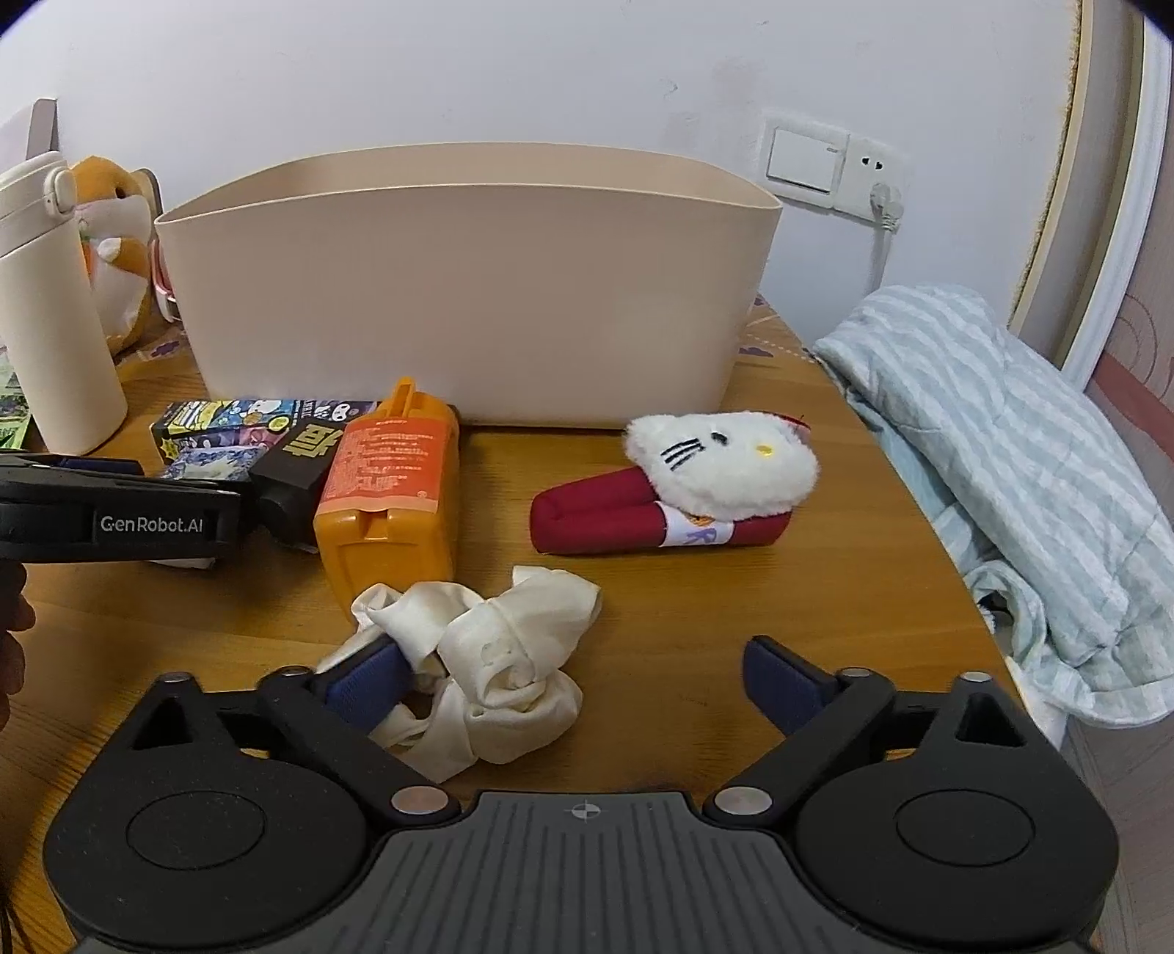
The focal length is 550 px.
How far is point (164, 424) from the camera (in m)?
0.207
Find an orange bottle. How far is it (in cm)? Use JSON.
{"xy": [385, 521], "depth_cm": 13.9}
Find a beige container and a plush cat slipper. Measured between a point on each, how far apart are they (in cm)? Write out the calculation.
Beige container: at (540, 282), depth ≈ 19.3 cm
Plush cat slipper: at (715, 478), depth ≈ 17.8 cm
Difference across the image ≈ 9.6 cm
Depth difference = 19.3 - 17.8 = 1.5 cm
Straight-line distance = √(difference across the image² + depth difference²) = √(9.6² + 1.5²) = 9.7 cm
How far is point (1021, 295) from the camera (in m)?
0.483
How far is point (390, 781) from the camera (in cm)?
6.1
